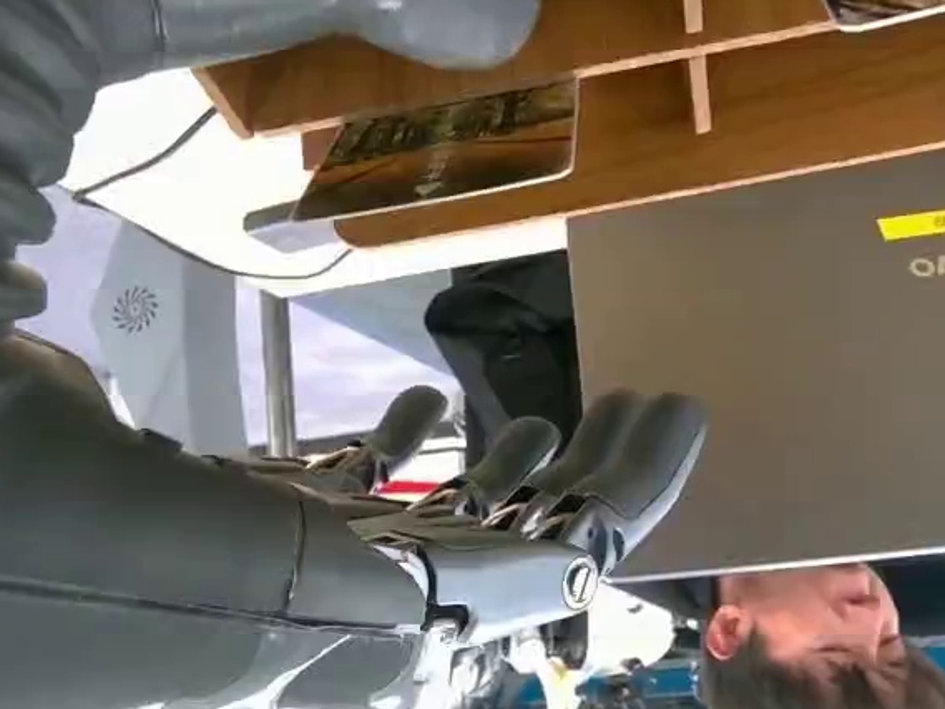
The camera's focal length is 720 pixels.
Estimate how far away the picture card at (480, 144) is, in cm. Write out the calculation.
Physical size ≈ 5.3 cm
Opposite edges: (312, 177), (575, 127)
Size in the image = sqrt((575 - 312)^2 + (177 - 127)^2) = 268 px
Depth = focal length * physical size / size in the image = 720 * 5.3 / 268 = 14.2 cm
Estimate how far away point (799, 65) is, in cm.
17.0
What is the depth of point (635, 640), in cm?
186.4
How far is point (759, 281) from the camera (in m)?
0.315
